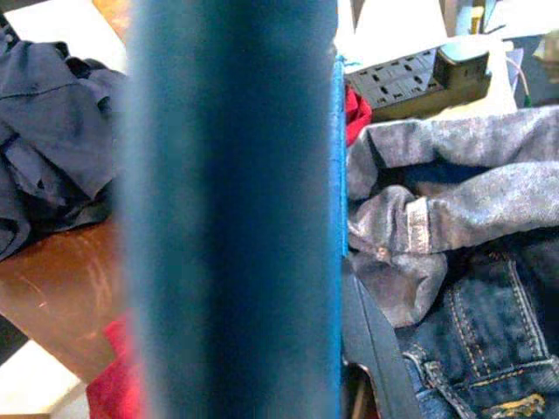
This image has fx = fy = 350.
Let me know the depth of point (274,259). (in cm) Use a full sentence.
The range from the camera to point (274,259) is 7.5 cm.

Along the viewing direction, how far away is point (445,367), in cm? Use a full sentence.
The estimated depth of point (445,367) from the camera is 17.8 cm.

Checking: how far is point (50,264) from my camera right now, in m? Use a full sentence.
Measured from the camera, point (50,264) is 0.407 m away.

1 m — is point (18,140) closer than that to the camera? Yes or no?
yes

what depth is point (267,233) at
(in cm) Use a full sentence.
In camera coordinates, point (267,233) has a depth of 7.4 cm.

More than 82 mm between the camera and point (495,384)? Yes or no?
yes

